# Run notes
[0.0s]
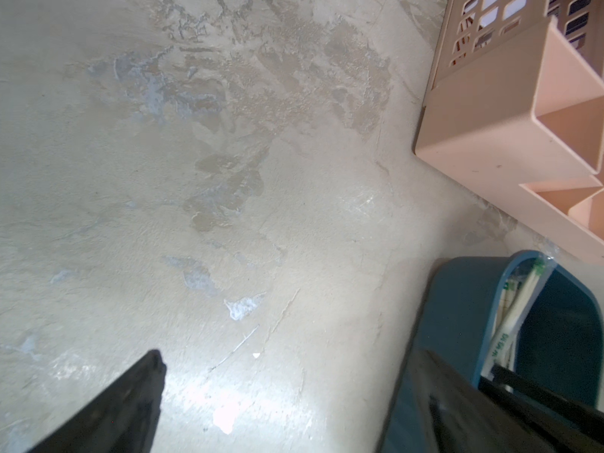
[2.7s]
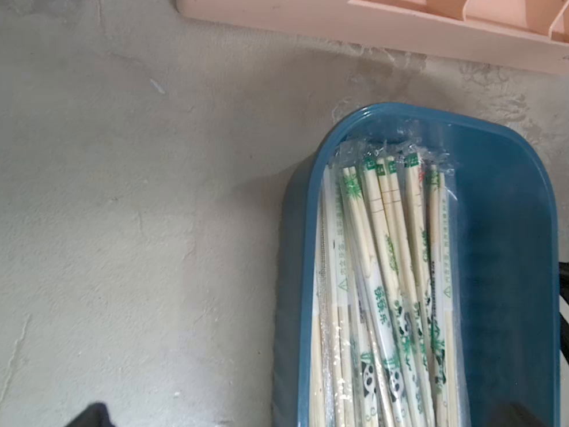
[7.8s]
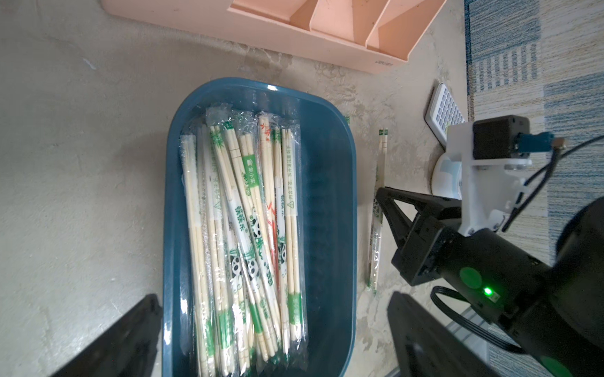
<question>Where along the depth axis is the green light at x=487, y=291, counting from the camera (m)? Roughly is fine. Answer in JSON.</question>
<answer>{"answer_m": 0.20}</answer>
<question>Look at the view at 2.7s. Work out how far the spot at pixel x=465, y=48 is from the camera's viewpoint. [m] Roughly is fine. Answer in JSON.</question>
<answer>{"answer_m": 0.25}</answer>
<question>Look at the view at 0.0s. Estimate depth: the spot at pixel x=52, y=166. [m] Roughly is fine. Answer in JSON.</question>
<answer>{"answer_m": 0.14}</answer>
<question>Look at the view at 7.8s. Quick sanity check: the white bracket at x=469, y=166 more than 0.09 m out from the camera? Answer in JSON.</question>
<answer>{"answer": true}</answer>
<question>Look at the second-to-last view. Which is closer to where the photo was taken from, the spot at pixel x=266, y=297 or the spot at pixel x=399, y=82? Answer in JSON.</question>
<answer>{"answer": "spot at pixel x=266, y=297"}</answer>
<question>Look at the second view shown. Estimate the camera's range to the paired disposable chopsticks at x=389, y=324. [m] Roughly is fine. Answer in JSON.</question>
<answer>{"answer_m": 0.23}</answer>
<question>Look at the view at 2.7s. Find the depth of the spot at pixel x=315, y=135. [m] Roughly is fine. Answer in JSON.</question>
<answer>{"answer_m": 0.24}</answer>
